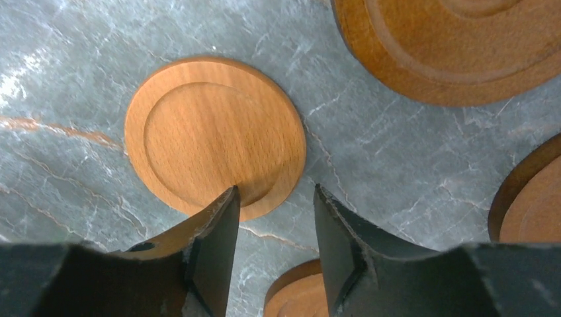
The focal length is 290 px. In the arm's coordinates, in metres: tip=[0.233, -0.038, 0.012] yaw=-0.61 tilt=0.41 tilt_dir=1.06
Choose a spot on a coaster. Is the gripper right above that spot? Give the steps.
Coaster: at (215, 138)
Going straight down, the gripper lands at: (276, 189)
Error right in the image ≈ -0.029 m
Error up in the image ≈ 0.028 m
Image right, in the arm's axes = (cos(yaw), sin(yaw)) = (cos(-0.61), sin(-0.61)) = (0.820, -0.573)
Image up, in the arm's axes = (-sin(yaw), cos(yaw)) = (0.573, 0.820)
Move = error right × image right + error up × image up = -0.029 × (0.820, -0.573) + 0.028 × (0.573, 0.820) = (-0.008, 0.040) m
Goal = tip + move = (0.233, -0.038) + (-0.008, 0.040) = (0.225, 0.002) m
Distance to move = √((-0.008)² + 0.040²) = 0.041 m
Lined up (within 0.02 m)? 0.041 ≥ 0.02, so no
